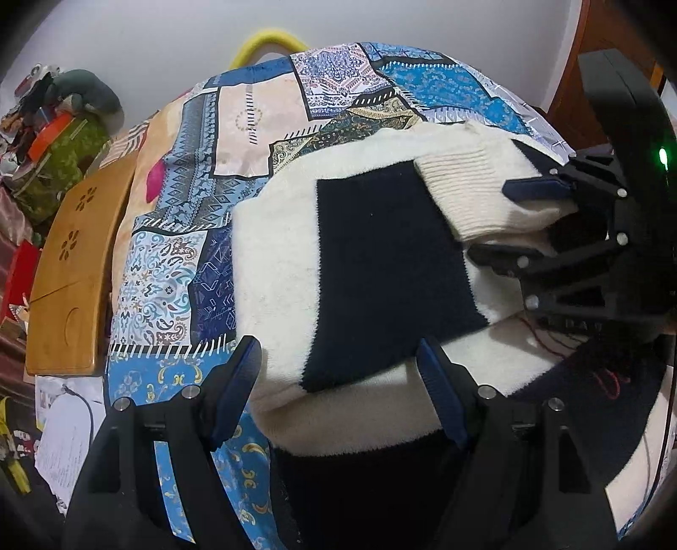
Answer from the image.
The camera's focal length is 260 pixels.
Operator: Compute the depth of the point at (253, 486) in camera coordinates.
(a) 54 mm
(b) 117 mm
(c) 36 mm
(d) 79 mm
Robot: b
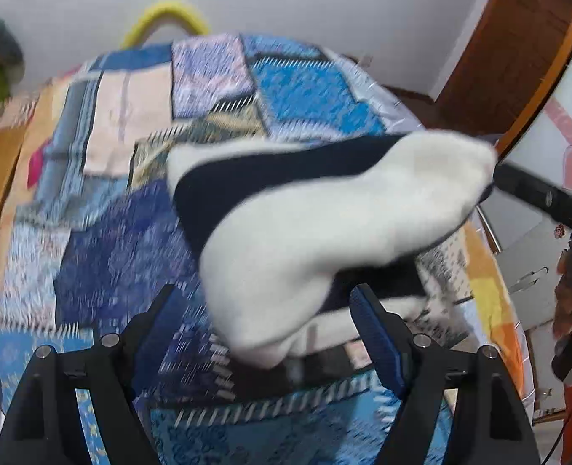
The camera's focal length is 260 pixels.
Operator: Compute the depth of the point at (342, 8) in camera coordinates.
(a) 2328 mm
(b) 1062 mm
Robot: b
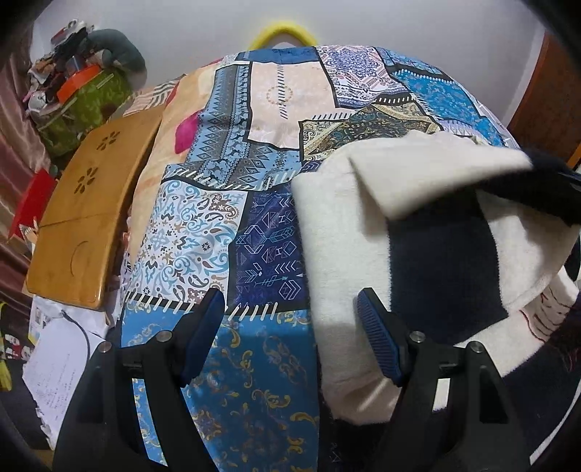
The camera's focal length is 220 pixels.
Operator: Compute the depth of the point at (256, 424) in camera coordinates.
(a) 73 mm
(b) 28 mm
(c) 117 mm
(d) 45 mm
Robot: c
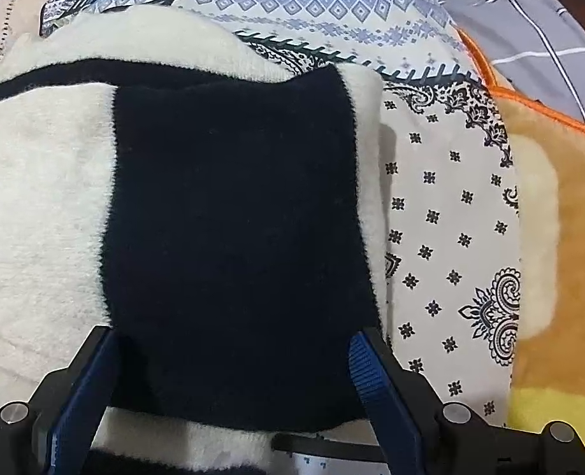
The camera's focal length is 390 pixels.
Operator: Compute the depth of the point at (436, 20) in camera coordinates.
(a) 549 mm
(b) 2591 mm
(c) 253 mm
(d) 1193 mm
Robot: c
